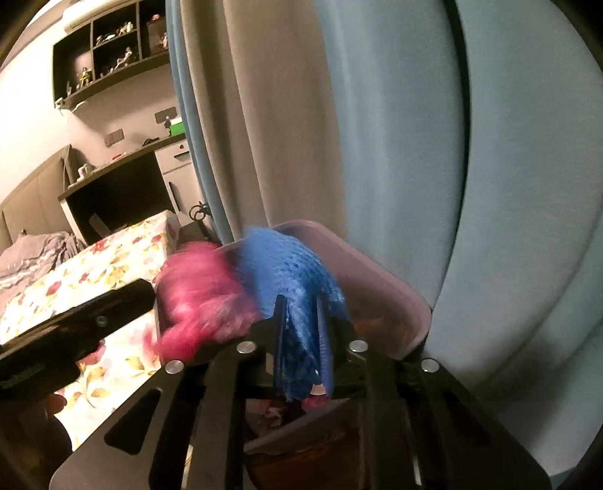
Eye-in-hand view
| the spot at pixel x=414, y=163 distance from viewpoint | 145 millimetres |
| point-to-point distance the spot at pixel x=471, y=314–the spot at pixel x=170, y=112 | 1955 millimetres |
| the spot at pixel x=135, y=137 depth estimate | 1288 millimetres |
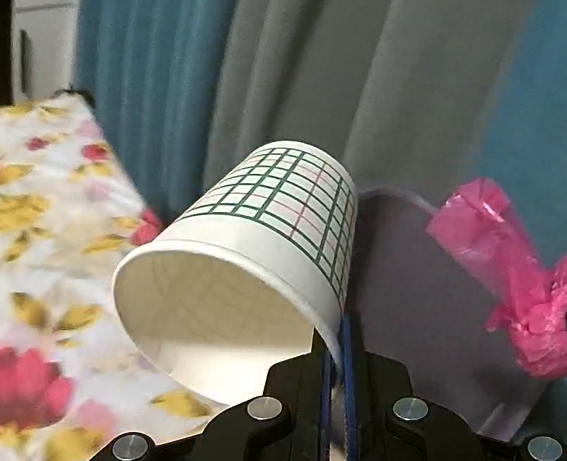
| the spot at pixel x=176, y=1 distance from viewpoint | 557 millimetres |
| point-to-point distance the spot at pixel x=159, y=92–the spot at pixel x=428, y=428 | 677 millimetres |
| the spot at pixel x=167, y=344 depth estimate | 136 millimetres |
